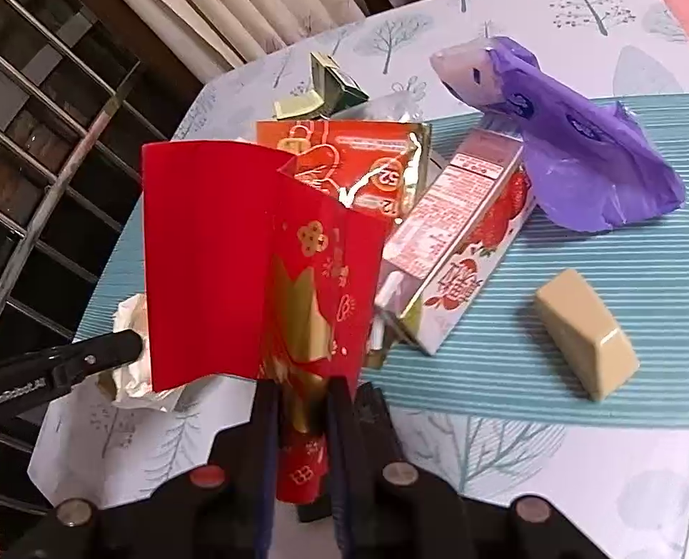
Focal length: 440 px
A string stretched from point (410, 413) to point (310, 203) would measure 16 cm.
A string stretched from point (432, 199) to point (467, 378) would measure 10 cm.
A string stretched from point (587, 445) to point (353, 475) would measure 16 cm.
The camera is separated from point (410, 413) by 23 cm.
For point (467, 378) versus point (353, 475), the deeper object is point (467, 378).
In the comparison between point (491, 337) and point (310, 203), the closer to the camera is point (310, 203).
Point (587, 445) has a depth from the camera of 18 cm.
